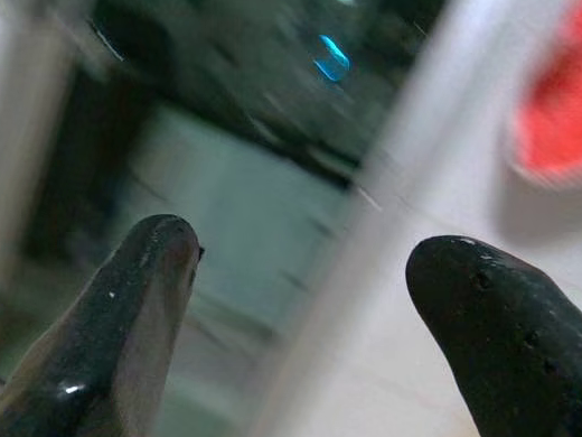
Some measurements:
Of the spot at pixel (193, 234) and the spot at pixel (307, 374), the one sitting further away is the spot at pixel (307, 374).
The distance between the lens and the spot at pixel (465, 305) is 3.3 in.
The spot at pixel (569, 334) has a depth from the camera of 2.5 in.
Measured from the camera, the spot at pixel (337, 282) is 30.6 in away.
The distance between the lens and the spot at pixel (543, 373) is 2.5 in.
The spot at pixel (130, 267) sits 2.8 in from the camera.
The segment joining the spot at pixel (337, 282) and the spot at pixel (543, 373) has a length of 28.4 in.
